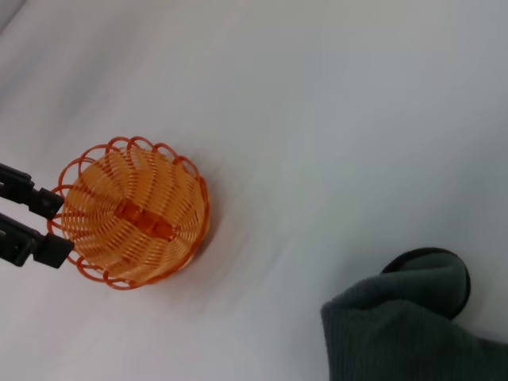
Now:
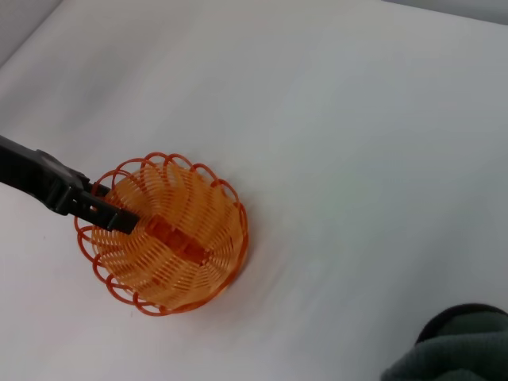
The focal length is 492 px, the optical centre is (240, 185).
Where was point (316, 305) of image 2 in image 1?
[279, 271]
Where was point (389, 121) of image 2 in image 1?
[342, 90]
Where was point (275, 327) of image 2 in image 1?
[241, 294]
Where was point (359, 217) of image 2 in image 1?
[316, 184]
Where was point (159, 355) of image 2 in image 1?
[132, 330]
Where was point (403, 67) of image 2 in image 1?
[354, 37]
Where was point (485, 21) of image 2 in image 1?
out of view
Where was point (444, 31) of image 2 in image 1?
[391, 0]
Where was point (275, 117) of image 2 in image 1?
[235, 95]
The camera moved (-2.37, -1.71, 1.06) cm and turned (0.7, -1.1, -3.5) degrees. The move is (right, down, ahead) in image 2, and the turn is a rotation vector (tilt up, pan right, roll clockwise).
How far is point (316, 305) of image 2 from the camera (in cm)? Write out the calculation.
Same point in image 1: (279, 271)
Lens distortion: small
Without the rotation = (279, 271) rotated by (-0.7, 1.1, 3.5) degrees = (283, 280)
Parallax in x = 283 - 316 = -33 px
Pixels from centre = 283 - 240 = 43 px
Depth = (focal length * move right - pixels from centre * move ahead) / parallax = (492 * (-2.37) - 43 * 1.06) / (-33) = (-1166.04 - 45.58) / (-33) = -1211.62 / (-33) = 36.7 cm
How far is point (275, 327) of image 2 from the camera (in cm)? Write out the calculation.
Same point in image 1: (241, 294)
Lens distortion: small
Without the rotation = (241, 294) rotated by (-0.7, 1.1, 3.5) degrees = (244, 300)
Parallax in x = 244 - 275 = -31 px
Pixels from centre = 244 - 240 = 4 px
Depth = (focal length * move right - pixels from centre * move ahead) / parallax = (492 * (-2.37) - 4 * 1.06) / (-31) = (-1166.04 - 4.24) / (-31) = -1170.28 / (-31) = 37.8 cm
